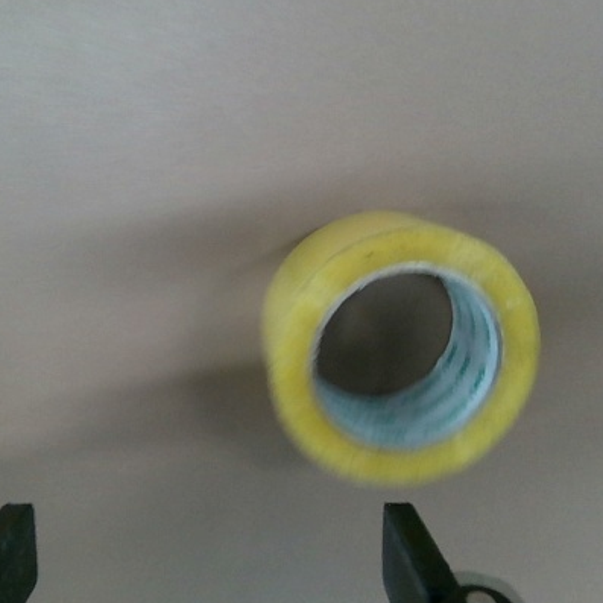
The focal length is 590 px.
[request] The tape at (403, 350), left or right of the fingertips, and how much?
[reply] Right by 0.084 m
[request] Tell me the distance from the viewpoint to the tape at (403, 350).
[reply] 0.281 m
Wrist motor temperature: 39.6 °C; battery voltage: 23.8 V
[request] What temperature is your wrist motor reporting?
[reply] 39.6 °C
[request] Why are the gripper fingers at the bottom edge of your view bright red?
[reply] They aren't bright red; the gripper fingers I can see are black.
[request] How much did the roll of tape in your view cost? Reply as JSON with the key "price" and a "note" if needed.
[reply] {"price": null, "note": "The photo can't show what the tape cost."}
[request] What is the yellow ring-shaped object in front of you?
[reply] A roll of tape
